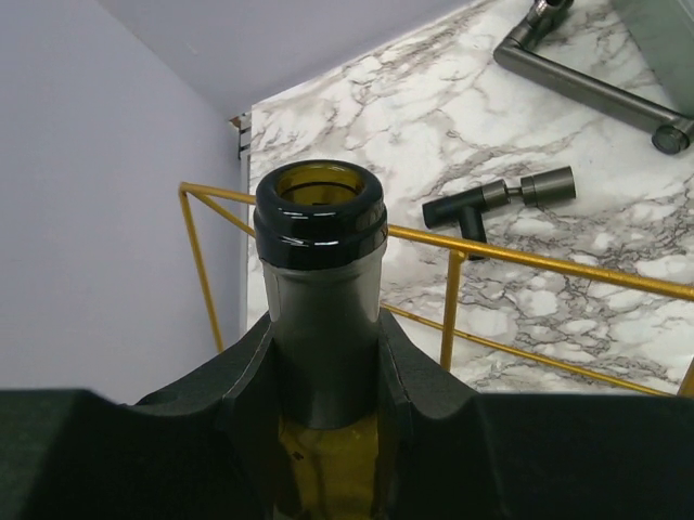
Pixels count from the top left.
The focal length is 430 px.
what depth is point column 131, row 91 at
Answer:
It's about 451mm away.
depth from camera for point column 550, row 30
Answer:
Depth: 416mm.
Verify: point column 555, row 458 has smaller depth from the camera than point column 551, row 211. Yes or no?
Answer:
yes
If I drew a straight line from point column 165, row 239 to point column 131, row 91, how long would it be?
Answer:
They're about 166mm apart.
